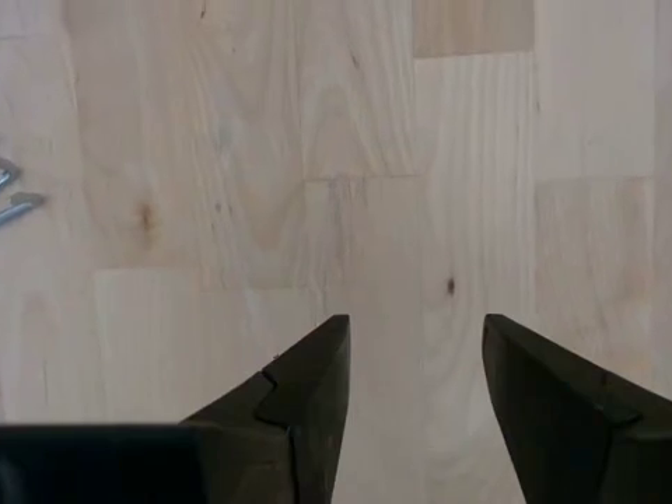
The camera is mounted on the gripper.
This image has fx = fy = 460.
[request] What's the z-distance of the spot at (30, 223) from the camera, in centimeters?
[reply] 20.4
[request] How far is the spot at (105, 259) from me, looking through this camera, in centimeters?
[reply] 20.1
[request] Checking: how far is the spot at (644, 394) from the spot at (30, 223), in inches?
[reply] 9.0
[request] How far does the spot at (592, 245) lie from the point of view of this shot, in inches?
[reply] 6.9
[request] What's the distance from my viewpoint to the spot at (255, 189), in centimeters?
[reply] 19.1
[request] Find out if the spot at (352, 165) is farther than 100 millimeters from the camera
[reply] Yes.
